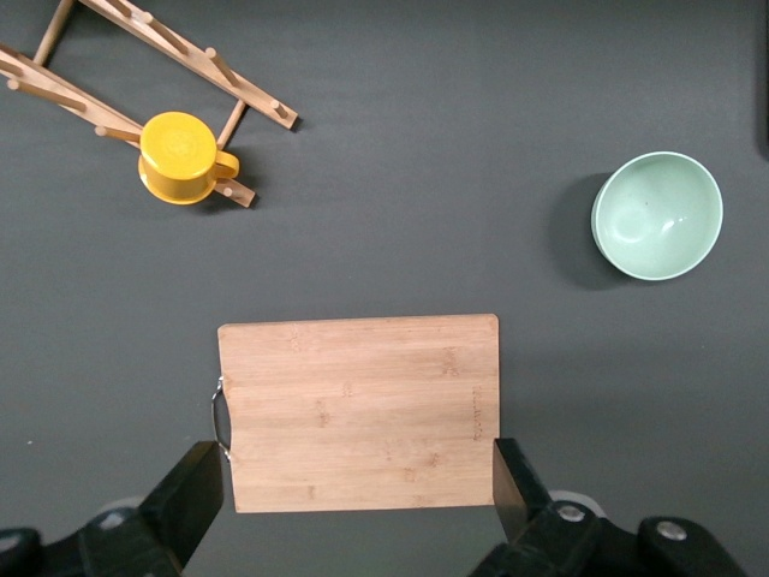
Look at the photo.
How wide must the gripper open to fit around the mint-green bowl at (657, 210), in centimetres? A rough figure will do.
~13 centimeters.

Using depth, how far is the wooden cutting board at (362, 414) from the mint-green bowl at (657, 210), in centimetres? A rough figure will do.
~42 centimeters.

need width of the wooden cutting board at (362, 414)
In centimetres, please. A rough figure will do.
~32 centimeters.

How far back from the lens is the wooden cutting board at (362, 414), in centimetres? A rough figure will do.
~56 centimeters.

